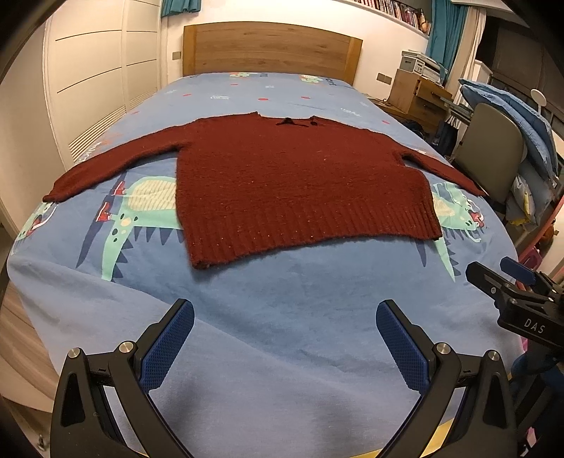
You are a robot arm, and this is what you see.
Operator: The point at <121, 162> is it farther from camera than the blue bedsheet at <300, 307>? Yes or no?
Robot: Yes.
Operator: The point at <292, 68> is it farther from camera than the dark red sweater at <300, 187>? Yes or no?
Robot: Yes.
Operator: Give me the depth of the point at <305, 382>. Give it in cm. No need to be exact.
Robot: Somewhere near 16cm.
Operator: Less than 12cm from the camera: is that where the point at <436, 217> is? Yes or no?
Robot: No.
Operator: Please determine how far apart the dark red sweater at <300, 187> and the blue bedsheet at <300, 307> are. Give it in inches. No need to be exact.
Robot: The distance is about 7in.
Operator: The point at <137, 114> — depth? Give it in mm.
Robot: Close to 597mm.
